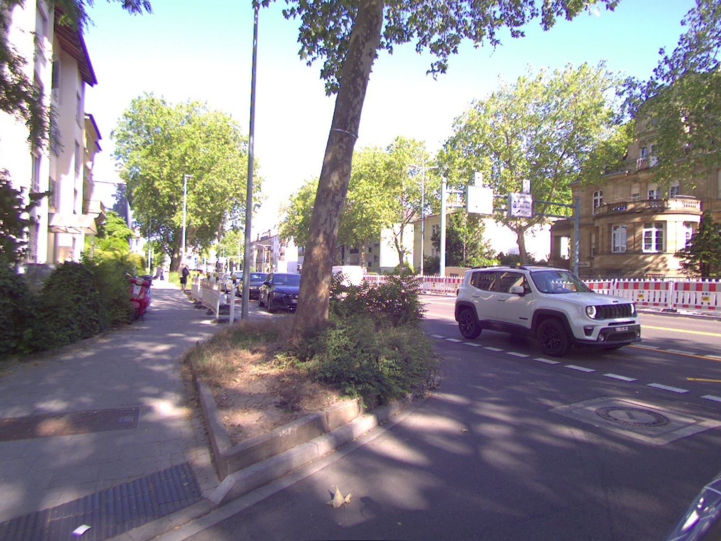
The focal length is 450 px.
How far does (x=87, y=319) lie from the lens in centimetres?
803

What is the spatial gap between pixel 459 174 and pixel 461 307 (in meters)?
27.8

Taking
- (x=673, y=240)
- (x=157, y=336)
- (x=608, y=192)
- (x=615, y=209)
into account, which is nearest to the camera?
(x=157, y=336)

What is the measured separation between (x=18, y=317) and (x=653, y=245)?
40.2 metres

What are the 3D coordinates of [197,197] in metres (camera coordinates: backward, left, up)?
(-47.53, 17.40, 7.53)

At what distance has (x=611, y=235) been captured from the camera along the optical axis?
37.4 metres

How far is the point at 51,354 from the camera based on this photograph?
22.8 ft

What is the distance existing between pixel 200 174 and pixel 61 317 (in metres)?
42.3

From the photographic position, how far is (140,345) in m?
8.04

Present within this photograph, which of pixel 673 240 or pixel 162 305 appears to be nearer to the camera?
pixel 162 305

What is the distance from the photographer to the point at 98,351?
288 inches

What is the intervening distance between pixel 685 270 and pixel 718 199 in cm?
789

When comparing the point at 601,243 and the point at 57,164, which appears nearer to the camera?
the point at 57,164

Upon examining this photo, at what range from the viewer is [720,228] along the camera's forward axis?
29.9 metres

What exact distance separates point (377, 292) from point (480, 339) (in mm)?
2855

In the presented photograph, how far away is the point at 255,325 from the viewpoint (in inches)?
362

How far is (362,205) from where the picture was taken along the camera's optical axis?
55.5 metres

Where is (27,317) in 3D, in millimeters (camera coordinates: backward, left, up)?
(-6581, 4898, -659)

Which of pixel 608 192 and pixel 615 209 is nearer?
pixel 615 209

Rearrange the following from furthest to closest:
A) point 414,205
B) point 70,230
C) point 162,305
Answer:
1. point 414,205
2. point 70,230
3. point 162,305

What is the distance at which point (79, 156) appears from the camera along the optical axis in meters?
27.7

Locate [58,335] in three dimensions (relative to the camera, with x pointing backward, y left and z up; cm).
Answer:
(-705, 475, -98)

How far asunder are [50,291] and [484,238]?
60.0 metres
